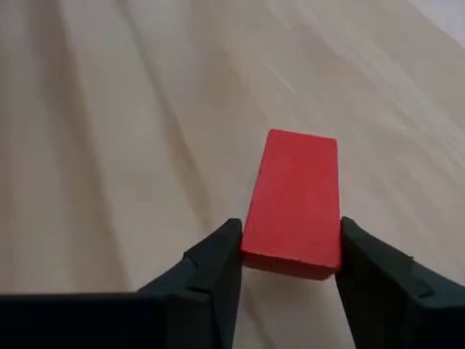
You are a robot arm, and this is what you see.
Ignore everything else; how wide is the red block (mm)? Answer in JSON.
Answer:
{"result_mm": 29}
